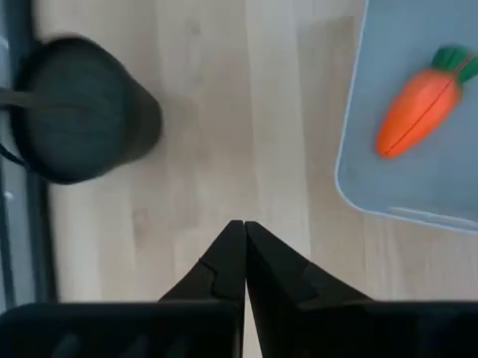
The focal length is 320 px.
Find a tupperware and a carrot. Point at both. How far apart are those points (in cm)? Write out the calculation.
Tupperware: pixel (454, 170), depth ≈ 25.9 cm
Carrot: pixel (423, 91), depth ≈ 23.5 cm
Gap across the image ≈ 7.0 cm
Depth gap = 25.9 - 23.5 = 2.4 cm
Total distance = √(gap across the image² + depth gap²) = √(7.0² + 2.4²) = 7.4 cm
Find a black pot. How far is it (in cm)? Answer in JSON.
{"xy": [81, 109], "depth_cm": 26.6}
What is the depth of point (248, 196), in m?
0.32
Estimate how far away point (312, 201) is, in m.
0.30
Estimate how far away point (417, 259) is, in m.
0.27
